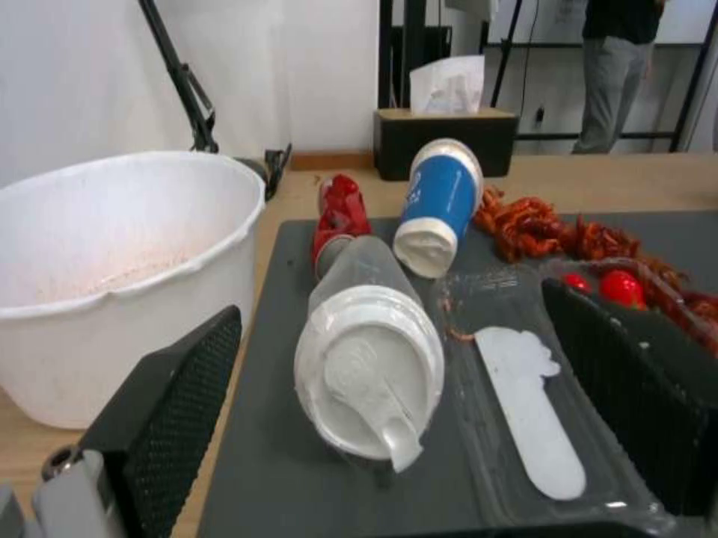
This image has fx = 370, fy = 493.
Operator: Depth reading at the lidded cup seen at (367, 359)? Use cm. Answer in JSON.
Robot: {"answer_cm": 21.0}
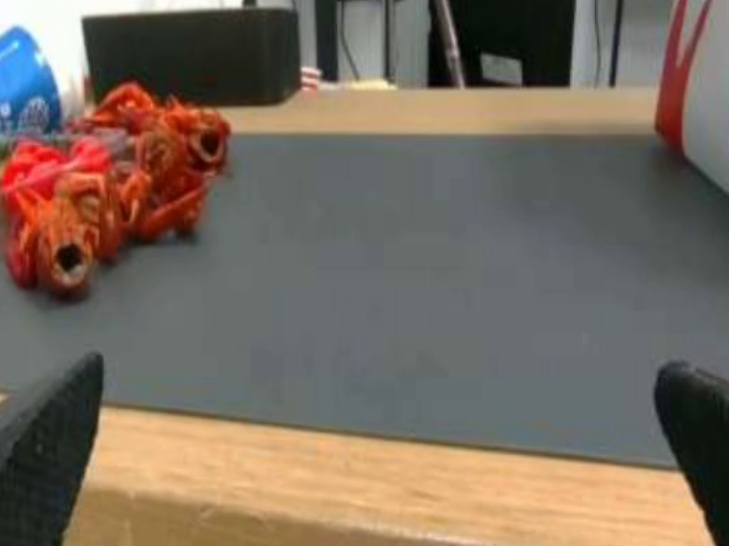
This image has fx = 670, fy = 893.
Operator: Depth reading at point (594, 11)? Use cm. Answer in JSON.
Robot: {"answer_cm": 254.1}
